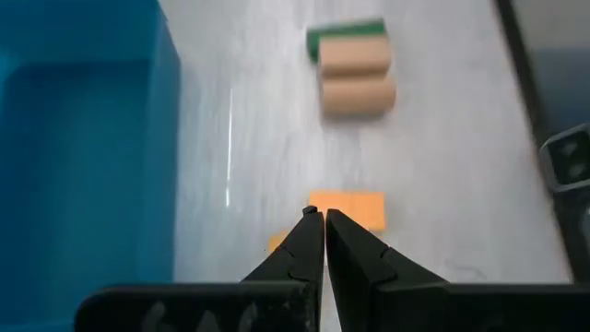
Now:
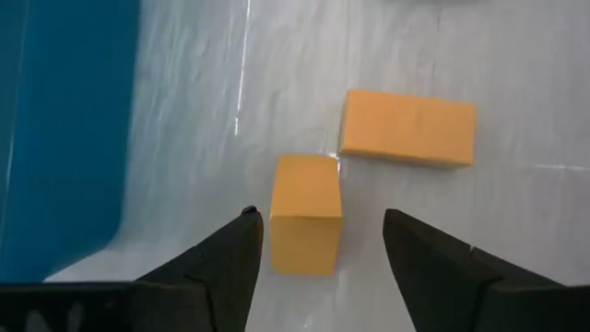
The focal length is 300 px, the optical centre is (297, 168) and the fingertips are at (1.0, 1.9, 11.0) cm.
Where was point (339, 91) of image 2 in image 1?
[304, 191]
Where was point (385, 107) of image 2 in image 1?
[331, 200]
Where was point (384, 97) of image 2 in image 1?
[331, 192]
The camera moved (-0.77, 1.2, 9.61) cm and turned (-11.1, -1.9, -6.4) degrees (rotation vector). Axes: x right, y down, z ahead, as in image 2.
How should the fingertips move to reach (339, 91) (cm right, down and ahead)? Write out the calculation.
Match in image 1: (304, 191)
Lens distortion: small
Without the rotation = (304, 191) rotated by (11.1, 1.9, 6.4) degrees = (315, 134)
Shift in y = 134 - 91 = 43 px
Pixels from centre = 134 - 168 = -34 px
Depth = (focal length * move down - pixels from centre * move ahead) / shift = (300 * 1.2 - (-34) * 9.61) / 43 = (360 - (-326.74)) / 43 = 686.74 / 43 = 16.0 cm
Right of the camera = (x - centre x) * depth / focal length = (339 - 297) * 16.0 / 300 = 2.2 cm
Down from the camera = (y - centre y) * depth / focal length = (91 - 168) * 16.0 / 300 = -4.1 cm
Offset = (right, down, depth) - fingertips = (2.2, -4.1, 16.0) - (1.0, 1.9, 11.0) = (1.2, -6.0, 5.0) cm
Would closing now pinch that exact spot? no
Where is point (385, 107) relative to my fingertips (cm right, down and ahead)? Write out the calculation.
Match in image 1: (331, 200)
Lens distortion: small
Without the rotation = (331, 200) rotated by (11.1, 1.9, 6.4) degrees = (340, 146)
Shift in x = 340 - 385 = -45 px
Pixels from centre = 340 - 297 = 43 px
Depth = (focal length * move right - pixels from centre * move ahead) / shift = (300 * (-0.77) - 43 * 9.61) / (-45) = (-231 - 413.23) / (-45) = -644.23 / (-45) = 14.3 cm
Right of the camera = (x - centre x) * depth / focal length = (385 - 297) * 14.3 / 300 = 4.2 cm
Down from the camera = (y - centre y) * depth / focal length = (107 - 168) * 14.3 / 300 = -2.9 cm
Offset = (right, down, depth) - fingertips = (4.2, -2.9, 14.3) - (1.0, 1.9, 11.0) = (3.2, -4.8, 3.3) cm
Would closing now pinch that exact spot? no
